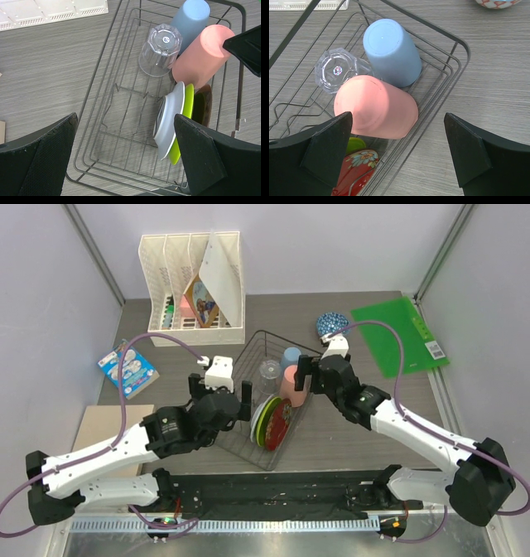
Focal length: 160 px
The white plate at (171, 116) lies to the gripper's right.
The forward offset of the white plate at (171, 116) from the gripper's fingertips along the gripper's axis is 0.056 m.
